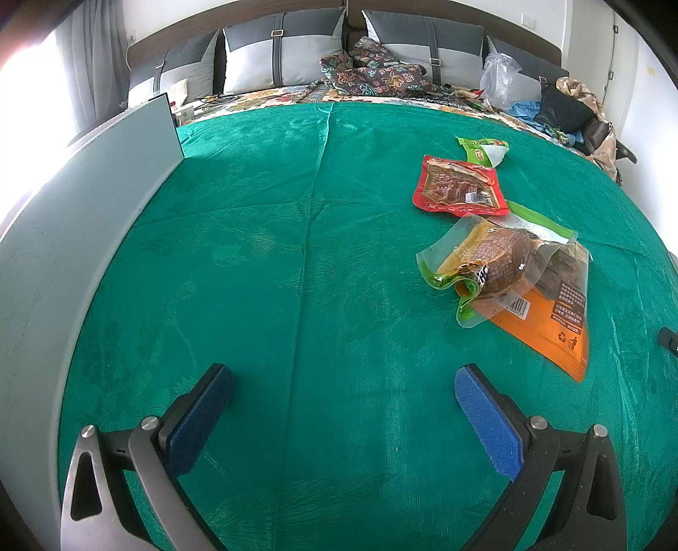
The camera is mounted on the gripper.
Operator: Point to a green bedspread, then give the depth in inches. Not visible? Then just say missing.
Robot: column 296, row 254, 6 inches
